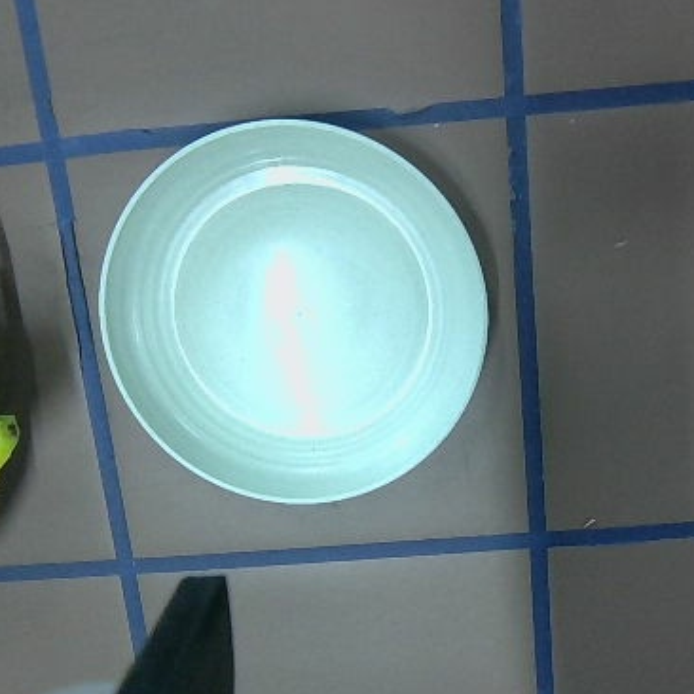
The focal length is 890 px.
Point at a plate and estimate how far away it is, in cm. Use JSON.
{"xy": [292, 308], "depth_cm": 46.5}
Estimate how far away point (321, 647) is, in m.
0.524
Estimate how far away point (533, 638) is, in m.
0.519
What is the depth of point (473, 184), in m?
0.454
